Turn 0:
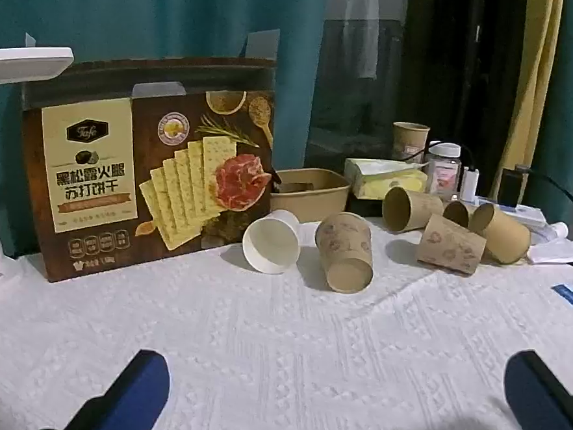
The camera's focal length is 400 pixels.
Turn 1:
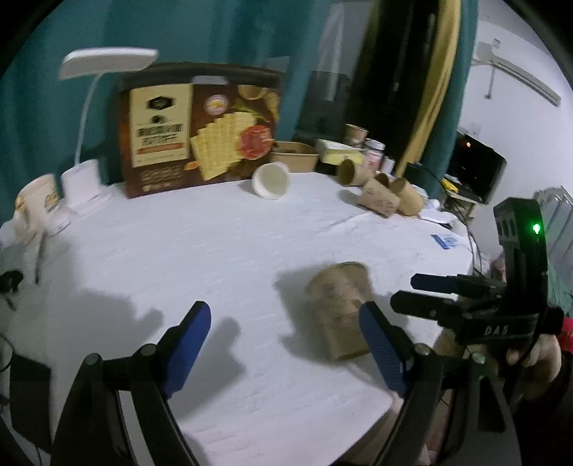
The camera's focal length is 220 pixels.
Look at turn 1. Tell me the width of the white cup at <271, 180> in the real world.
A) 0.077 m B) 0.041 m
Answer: A
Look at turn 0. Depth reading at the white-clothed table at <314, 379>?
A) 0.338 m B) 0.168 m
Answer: A
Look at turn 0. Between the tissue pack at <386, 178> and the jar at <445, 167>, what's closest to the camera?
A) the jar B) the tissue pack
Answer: B
